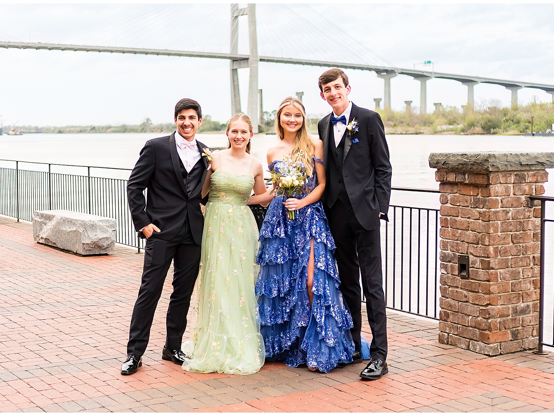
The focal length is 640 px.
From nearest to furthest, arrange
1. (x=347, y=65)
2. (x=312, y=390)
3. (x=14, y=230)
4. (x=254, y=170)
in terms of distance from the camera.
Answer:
(x=312, y=390) < (x=254, y=170) < (x=14, y=230) < (x=347, y=65)

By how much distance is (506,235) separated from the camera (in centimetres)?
486

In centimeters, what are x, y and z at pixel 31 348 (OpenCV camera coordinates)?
(-195, 112, 502)

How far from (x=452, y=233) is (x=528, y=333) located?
98 centimetres

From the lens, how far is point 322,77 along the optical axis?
4.52 meters

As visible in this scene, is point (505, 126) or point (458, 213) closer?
point (458, 213)

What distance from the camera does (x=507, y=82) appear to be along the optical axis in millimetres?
25730

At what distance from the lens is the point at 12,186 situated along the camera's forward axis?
14.8 m

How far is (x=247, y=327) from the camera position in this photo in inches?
181

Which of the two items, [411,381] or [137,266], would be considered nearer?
[411,381]

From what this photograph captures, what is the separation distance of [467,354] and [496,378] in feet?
1.84

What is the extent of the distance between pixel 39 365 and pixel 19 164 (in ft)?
175

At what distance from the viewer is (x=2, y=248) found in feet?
32.9

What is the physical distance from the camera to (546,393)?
4015mm

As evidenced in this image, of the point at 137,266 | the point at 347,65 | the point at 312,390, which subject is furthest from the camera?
the point at 347,65

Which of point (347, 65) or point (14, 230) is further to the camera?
point (347, 65)

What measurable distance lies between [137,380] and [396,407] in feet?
5.68

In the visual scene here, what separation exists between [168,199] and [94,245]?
17.0ft

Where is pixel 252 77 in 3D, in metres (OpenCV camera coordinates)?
(-1.41, -7.61, 37.02)

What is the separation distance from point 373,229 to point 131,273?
459 cm

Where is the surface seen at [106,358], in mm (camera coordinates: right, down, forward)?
(-1290, 1139, 4795)

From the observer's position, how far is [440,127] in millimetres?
20184

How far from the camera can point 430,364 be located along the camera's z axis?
4.66m
